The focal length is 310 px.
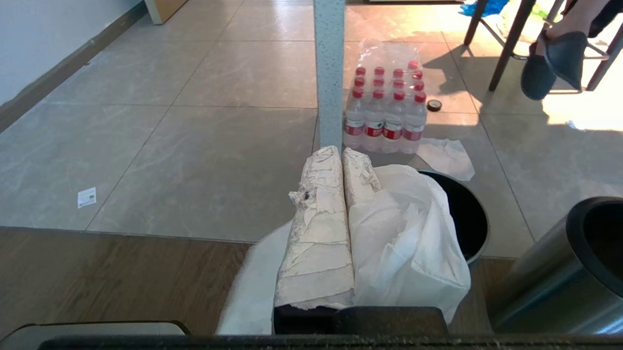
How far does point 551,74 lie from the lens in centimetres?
114.0

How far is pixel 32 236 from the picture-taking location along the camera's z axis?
0.889m

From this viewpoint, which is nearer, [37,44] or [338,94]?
[338,94]

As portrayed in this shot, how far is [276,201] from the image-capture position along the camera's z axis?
94.8 cm

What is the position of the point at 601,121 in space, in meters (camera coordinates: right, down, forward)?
(1.084, -0.203, 1.167)

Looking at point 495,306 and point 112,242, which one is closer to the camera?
point 495,306

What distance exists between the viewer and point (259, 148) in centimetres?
111.1

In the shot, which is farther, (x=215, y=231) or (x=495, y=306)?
(x=215, y=231)

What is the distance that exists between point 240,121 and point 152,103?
16.65 inches

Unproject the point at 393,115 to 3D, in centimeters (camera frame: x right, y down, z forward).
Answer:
(25.5, -18.9, 98.7)

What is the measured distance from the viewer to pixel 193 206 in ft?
3.111

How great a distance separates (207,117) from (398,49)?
2.553 feet

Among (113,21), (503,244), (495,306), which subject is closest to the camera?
(495,306)

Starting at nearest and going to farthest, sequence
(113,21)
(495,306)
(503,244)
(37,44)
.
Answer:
(495,306)
(503,244)
(37,44)
(113,21)

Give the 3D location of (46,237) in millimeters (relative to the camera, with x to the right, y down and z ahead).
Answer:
(-752, 176, 885)

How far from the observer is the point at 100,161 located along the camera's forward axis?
109.6 centimetres

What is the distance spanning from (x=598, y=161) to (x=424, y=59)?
82.9 centimetres

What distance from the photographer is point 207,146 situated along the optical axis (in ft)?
3.720

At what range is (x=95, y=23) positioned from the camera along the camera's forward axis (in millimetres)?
1672

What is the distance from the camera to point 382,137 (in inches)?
41.17

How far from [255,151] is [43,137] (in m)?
0.840

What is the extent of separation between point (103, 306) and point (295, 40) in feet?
4.883

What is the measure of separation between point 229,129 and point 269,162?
0.813 ft
